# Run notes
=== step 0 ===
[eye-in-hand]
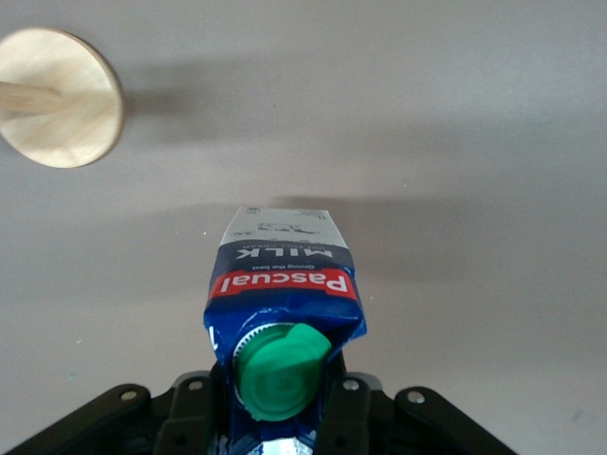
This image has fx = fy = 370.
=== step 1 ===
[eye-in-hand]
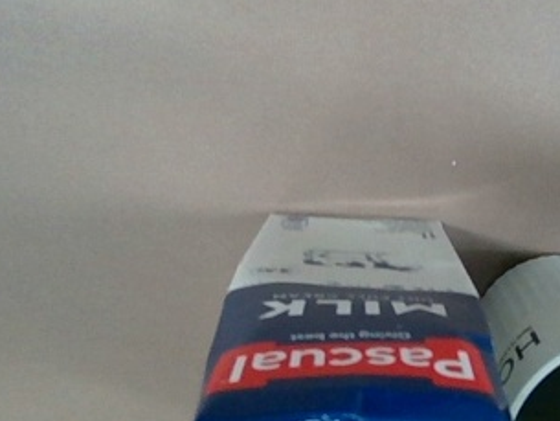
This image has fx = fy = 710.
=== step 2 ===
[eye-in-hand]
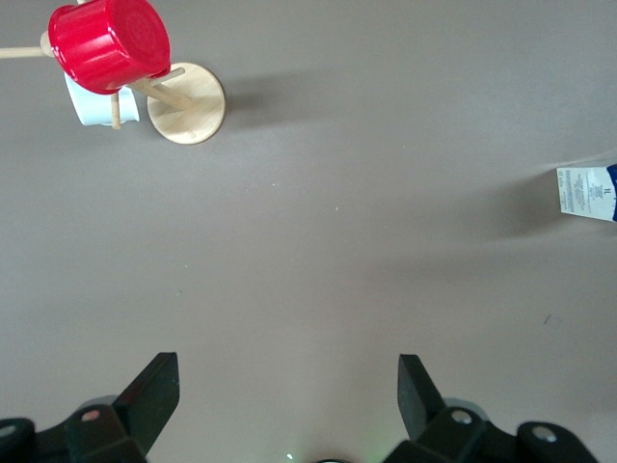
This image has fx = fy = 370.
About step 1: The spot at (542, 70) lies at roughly 283 mm from the camera.
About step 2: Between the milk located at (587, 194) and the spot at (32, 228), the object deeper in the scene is the spot at (32, 228).
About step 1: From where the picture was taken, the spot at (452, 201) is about 299 mm away.
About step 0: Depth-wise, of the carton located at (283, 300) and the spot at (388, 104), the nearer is the carton located at (283, 300).
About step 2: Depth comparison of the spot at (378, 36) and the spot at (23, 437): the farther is the spot at (378, 36).
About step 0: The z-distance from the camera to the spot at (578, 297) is 410 mm.
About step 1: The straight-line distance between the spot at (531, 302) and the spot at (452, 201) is 61 mm.
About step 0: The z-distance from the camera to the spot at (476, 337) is 425 mm.
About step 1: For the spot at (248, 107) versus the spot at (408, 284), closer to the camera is the spot at (408, 284).
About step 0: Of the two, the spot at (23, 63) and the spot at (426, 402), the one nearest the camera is the spot at (426, 402).
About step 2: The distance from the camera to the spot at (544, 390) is 636 mm.
